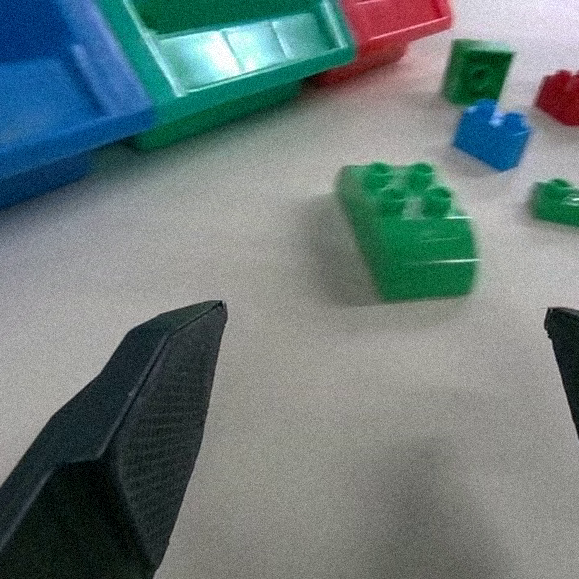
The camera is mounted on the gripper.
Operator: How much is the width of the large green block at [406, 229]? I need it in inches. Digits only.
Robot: 1.4
